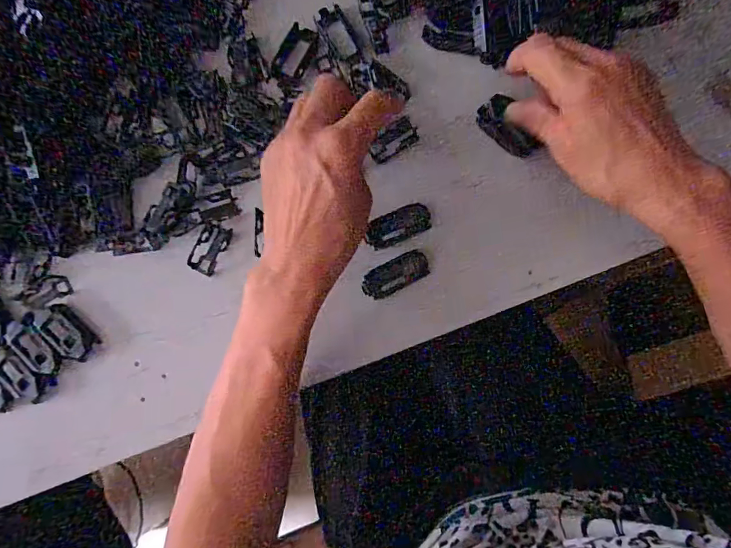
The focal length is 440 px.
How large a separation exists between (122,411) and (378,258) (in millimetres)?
229

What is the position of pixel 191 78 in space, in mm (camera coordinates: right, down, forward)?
(-137, -156, 363)

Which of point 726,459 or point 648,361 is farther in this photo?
point 648,361

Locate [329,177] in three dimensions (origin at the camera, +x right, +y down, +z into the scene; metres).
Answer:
(-0.019, -0.054, 0.247)

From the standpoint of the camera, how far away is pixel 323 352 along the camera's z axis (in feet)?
1.094

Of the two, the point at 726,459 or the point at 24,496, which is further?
the point at 24,496

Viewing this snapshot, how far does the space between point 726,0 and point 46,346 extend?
1.902 feet

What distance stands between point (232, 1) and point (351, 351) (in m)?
0.299

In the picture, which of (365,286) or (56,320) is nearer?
(365,286)

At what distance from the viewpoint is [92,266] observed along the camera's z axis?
1.185 ft

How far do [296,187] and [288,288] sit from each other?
5.9 cm

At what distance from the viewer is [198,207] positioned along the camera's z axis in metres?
0.352

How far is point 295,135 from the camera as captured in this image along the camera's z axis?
0.249 m

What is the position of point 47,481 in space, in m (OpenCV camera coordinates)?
(-0.242, 0.159, 0.359)

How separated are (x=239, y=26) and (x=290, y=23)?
4.3 cm

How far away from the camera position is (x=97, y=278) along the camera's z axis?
36.2 centimetres

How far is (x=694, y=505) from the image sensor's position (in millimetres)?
337

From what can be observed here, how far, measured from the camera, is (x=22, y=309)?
0.364m

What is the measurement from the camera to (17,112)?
33.4 cm

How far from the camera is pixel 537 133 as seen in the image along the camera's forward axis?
280mm

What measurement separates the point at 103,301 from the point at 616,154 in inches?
14.89
